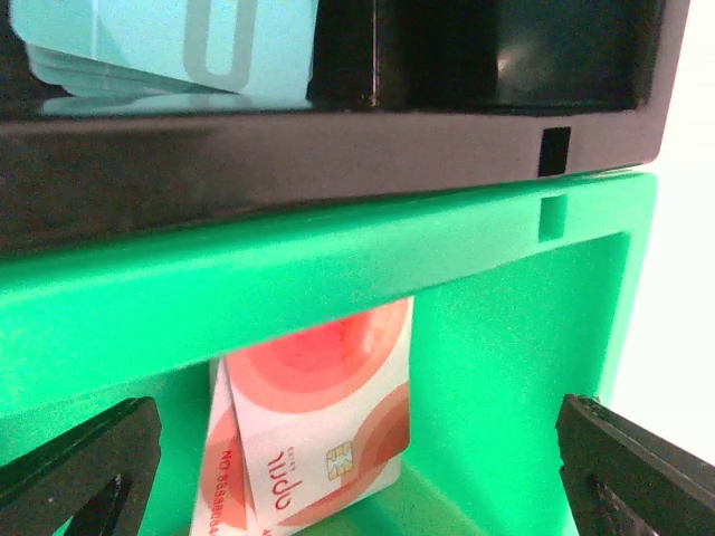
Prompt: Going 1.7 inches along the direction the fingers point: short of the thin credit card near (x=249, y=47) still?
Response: no

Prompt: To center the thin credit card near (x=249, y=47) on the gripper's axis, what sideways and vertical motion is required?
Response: It's 2 centimeters left and 7 centimeters up.

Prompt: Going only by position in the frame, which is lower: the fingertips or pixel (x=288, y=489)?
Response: In the frame, pixel (x=288, y=489) appears lower than the fingertips.

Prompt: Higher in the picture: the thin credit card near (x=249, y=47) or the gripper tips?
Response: The thin credit card near (x=249, y=47) is higher in the picture.

